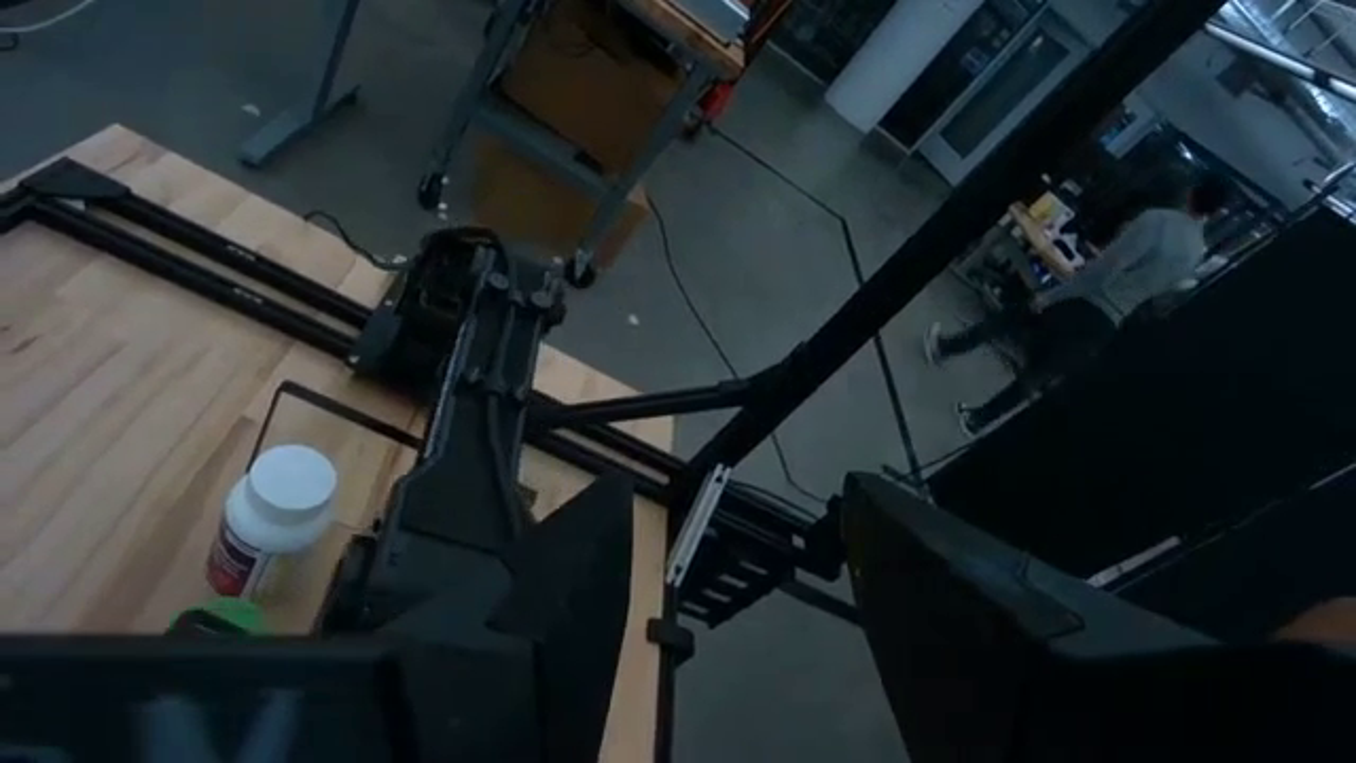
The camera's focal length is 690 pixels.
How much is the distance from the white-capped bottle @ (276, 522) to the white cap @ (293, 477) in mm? 31
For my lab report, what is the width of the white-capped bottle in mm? 59
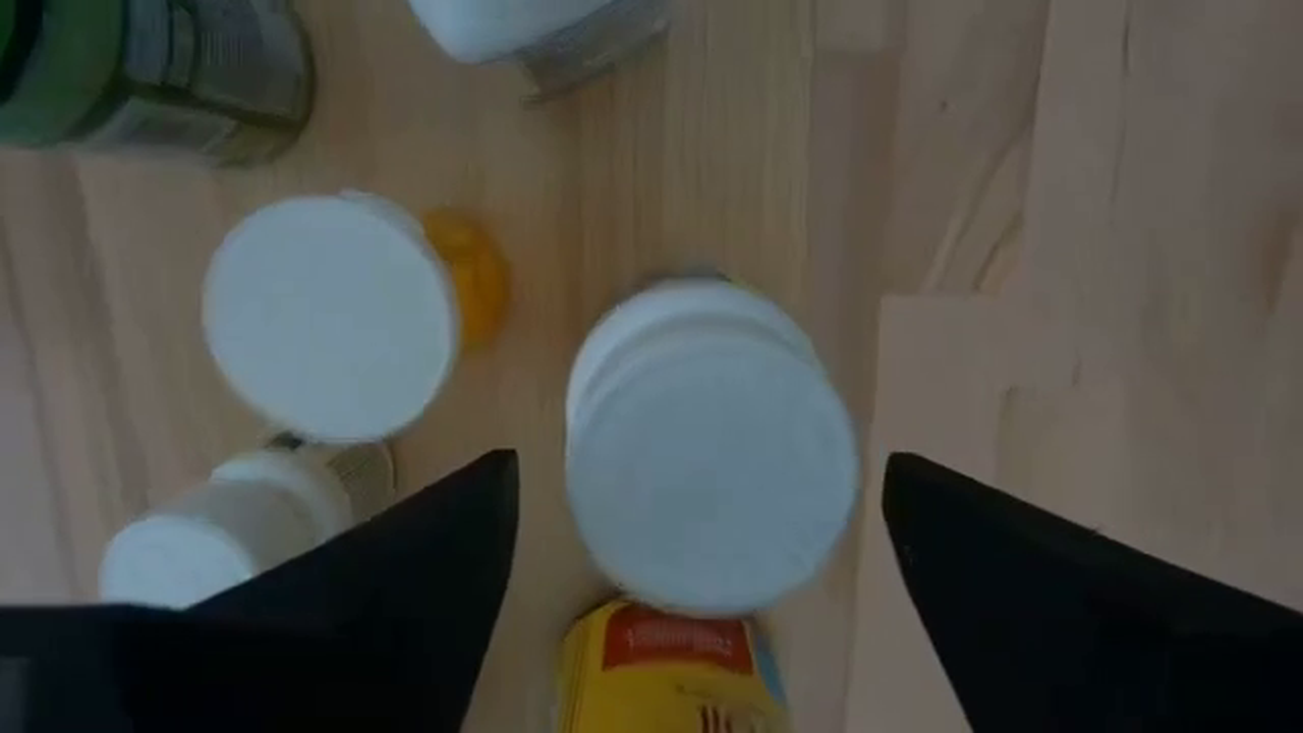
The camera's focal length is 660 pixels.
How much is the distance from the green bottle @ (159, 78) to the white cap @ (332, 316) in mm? 55
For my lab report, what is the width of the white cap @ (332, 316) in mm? 46
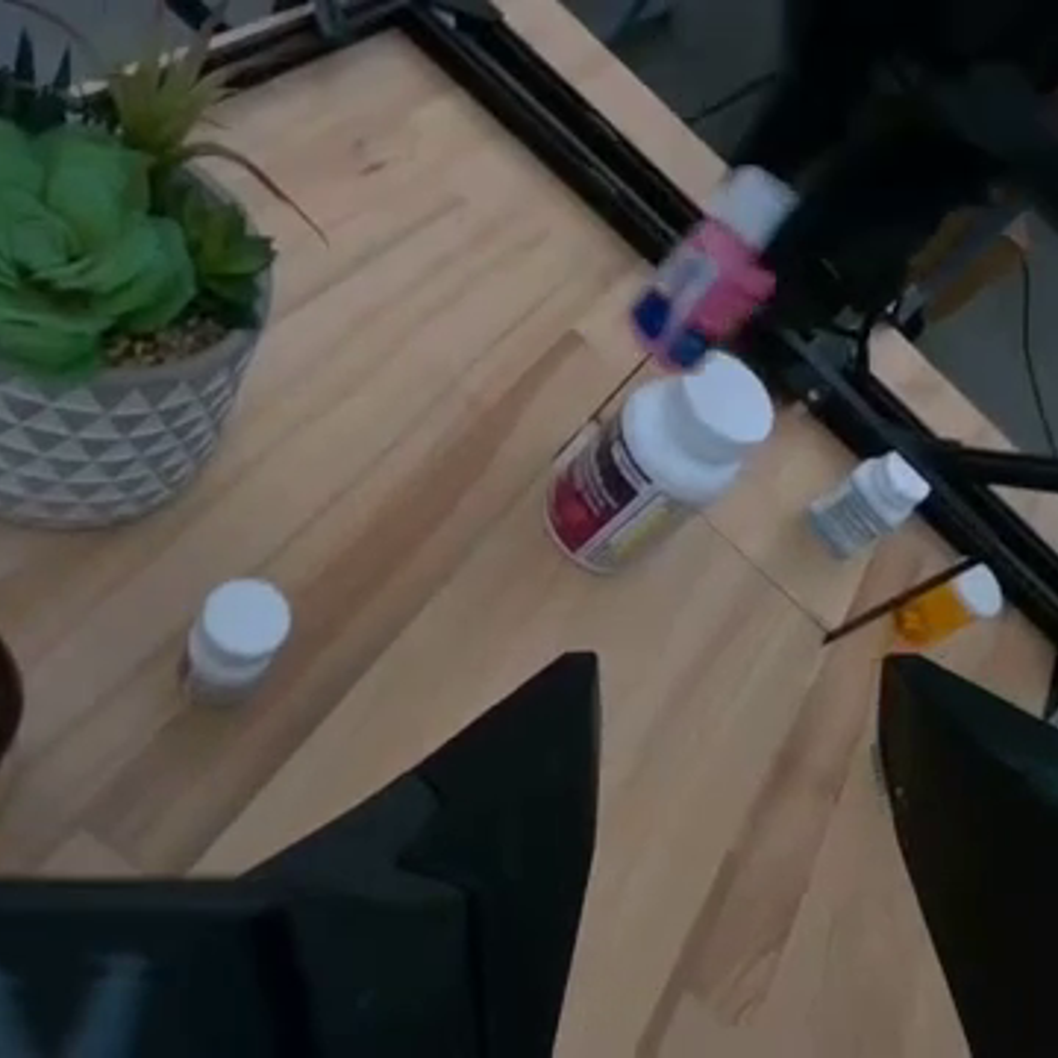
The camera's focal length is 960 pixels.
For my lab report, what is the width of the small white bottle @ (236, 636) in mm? 33
